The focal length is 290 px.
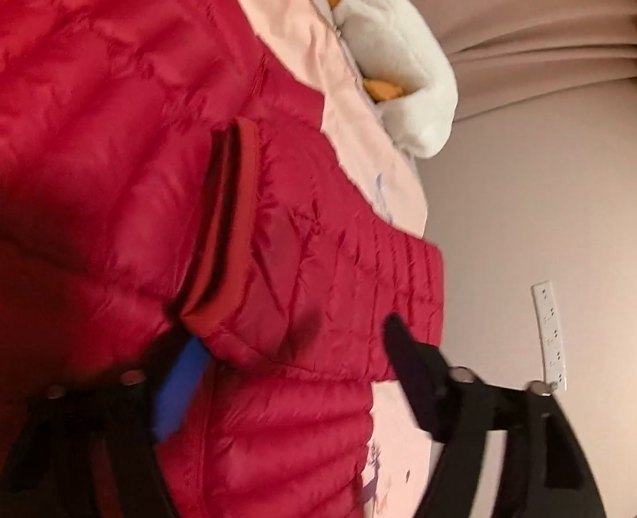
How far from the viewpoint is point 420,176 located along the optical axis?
4.423 ft

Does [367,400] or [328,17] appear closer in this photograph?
[367,400]

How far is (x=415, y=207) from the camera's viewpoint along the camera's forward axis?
759mm

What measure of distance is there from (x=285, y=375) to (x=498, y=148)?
58.19 inches

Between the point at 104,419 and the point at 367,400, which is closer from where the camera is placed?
the point at 104,419

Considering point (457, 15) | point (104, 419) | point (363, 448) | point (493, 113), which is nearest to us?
point (104, 419)

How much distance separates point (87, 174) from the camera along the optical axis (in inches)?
2.58

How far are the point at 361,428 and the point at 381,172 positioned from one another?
54.2 cm

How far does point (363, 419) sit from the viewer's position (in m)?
0.225

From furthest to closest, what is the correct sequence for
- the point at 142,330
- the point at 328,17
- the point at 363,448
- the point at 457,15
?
the point at 457,15 → the point at 328,17 → the point at 363,448 → the point at 142,330

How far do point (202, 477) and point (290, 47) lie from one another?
494 mm

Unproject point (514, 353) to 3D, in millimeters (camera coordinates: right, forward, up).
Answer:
(700, 834, -342)

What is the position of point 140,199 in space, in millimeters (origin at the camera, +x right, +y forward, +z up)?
(-60, 84, 20)

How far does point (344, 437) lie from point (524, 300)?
1.018 metres

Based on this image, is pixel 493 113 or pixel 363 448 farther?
pixel 493 113

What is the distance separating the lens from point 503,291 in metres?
0.944

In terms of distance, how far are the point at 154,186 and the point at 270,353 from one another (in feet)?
0.279

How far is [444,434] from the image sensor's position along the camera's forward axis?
0.227ft

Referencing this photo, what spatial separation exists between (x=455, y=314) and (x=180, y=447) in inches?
43.42

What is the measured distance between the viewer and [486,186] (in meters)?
1.141

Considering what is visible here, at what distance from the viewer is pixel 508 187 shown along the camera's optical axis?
3.522 feet

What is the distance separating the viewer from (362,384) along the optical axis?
0.235 m

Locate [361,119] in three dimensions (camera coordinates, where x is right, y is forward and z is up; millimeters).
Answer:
(93, 560, 288)
